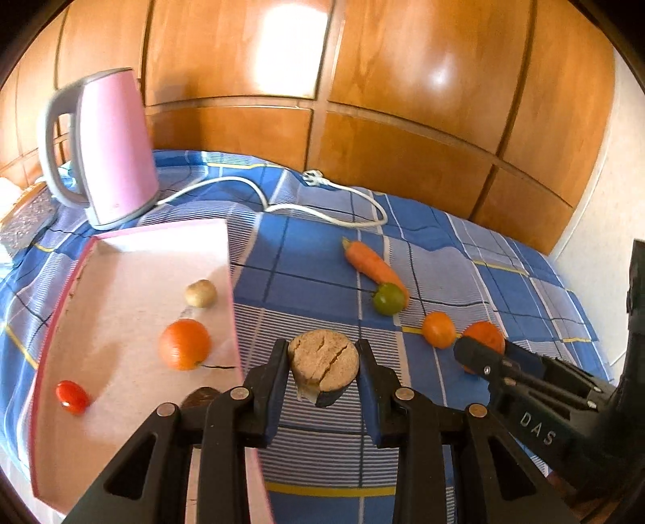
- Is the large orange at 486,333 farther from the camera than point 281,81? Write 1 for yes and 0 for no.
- 0
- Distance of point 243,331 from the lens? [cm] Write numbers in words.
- Twenty-one centimetres.
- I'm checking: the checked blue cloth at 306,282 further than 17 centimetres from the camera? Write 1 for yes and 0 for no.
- 1
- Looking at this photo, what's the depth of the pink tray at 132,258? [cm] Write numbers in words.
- Twenty-three centimetres.
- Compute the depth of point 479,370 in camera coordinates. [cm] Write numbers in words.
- Twelve centimetres.
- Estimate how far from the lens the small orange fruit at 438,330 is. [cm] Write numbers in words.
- Twenty-two centimetres.
